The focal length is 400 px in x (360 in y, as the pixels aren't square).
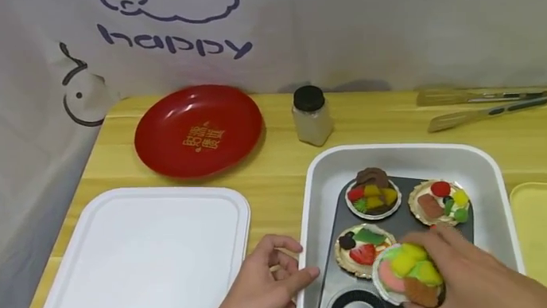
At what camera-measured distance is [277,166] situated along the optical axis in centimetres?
64.4

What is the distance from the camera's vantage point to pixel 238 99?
676mm

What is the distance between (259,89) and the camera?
70.2cm

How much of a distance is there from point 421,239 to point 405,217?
146 mm

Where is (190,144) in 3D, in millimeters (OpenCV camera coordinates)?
(-131, -15, 677)

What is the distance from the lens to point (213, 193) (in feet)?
1.96

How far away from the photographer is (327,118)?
626mm

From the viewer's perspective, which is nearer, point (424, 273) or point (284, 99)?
point (424, 273)

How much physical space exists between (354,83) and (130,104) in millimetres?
395

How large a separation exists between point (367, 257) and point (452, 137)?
26.9 cm

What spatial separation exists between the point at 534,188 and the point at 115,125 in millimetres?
676

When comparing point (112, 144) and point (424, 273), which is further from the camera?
point (112, 144)

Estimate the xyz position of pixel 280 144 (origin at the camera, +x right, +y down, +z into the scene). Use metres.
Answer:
(0.013, -0.016, 0.658)

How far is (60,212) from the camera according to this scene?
68.2cm

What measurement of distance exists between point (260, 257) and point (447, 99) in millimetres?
406

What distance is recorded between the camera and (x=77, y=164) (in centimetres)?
70.4

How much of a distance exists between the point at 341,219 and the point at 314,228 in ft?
0.13

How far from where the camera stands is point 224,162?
65.3 centimetres

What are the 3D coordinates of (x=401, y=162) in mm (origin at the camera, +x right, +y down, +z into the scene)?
(184, 13, 555)

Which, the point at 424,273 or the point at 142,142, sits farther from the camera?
the point at 142,142

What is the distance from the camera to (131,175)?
2.147 ft
